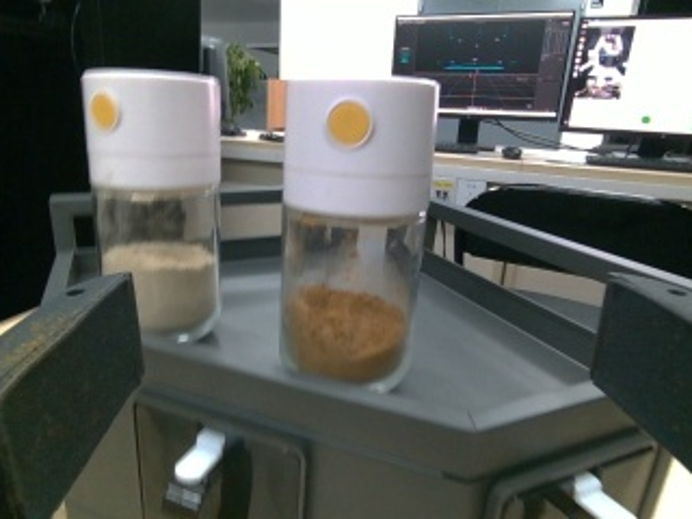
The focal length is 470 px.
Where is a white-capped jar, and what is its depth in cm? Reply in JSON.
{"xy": [150, 107], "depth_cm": 20.1}
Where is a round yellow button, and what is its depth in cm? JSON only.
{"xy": [349, 117], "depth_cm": 17.2}
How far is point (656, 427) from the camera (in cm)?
8.0
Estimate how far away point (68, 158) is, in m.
1.50
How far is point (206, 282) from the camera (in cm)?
23.9
